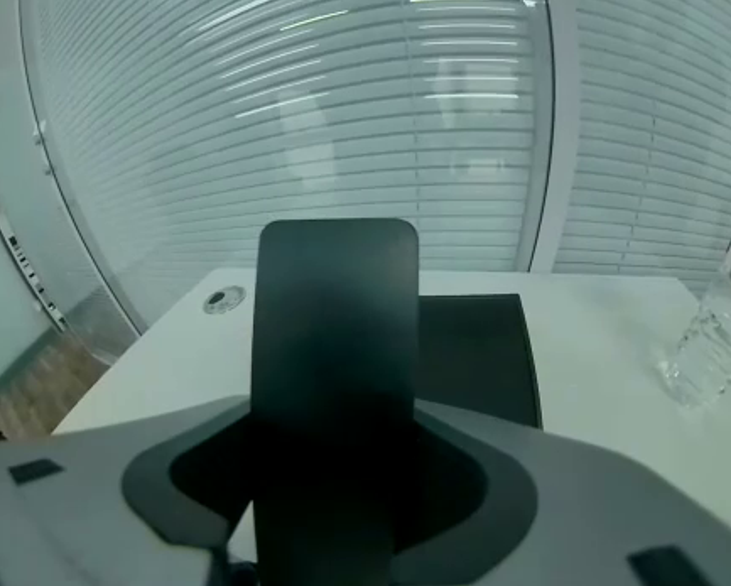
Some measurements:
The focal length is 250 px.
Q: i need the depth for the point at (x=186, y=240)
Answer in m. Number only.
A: 0.44
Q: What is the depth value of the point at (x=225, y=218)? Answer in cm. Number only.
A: 39
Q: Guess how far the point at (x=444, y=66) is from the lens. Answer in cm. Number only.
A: 23
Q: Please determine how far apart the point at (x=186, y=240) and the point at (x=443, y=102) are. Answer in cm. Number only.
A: 51
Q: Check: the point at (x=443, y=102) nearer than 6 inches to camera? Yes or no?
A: no
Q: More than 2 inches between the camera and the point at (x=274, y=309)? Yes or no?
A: yes
